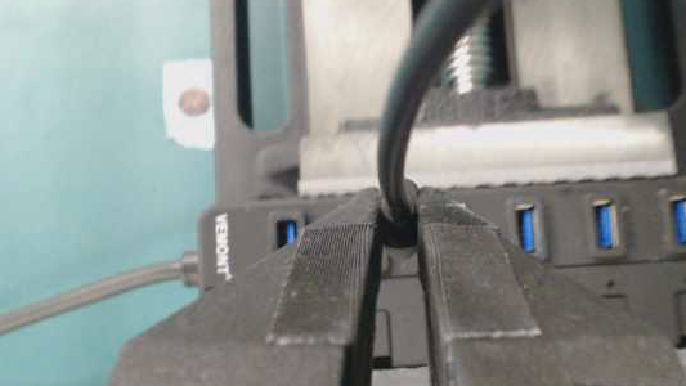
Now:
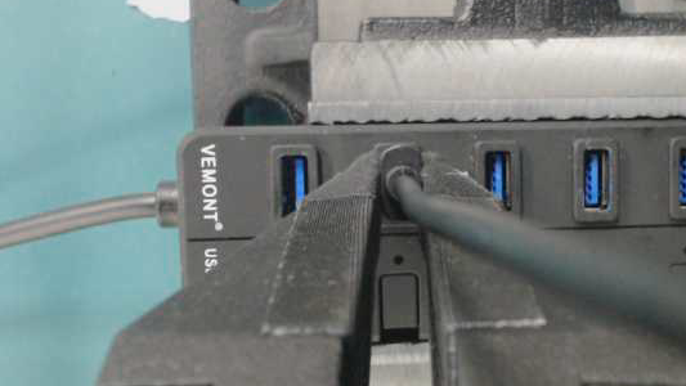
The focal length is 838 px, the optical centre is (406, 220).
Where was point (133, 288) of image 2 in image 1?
out of view
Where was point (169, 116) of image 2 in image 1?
hidden
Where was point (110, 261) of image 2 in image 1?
hidden
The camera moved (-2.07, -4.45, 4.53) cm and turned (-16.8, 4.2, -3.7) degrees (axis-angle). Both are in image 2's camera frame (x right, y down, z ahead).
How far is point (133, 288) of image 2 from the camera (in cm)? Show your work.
In image 1: out of view, so can't triangulate
Depth by eye ≈ 21.9 cm
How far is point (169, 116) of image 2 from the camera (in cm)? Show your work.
In image 1: hidden, so can't triangulate
Depth by eye ≈ 20.9 cm
